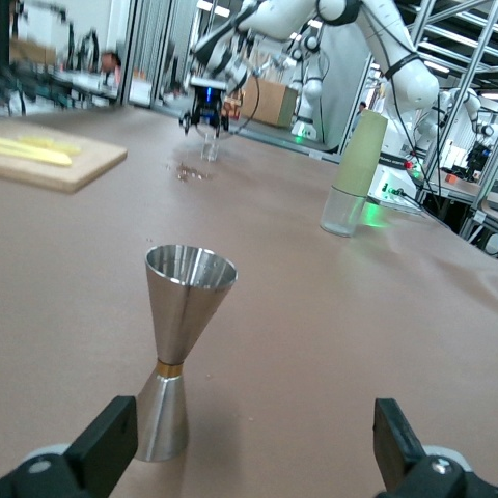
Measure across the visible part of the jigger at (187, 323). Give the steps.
Real span: about 12.3 cm
Edge pixels: (180, 452), (192, 247)
Span in pixels = sqrt((192 - 180)^2 + (452 - 247)^2) = 205 px
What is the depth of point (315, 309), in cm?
46.0
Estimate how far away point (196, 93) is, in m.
1.083
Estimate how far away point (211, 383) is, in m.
0.299
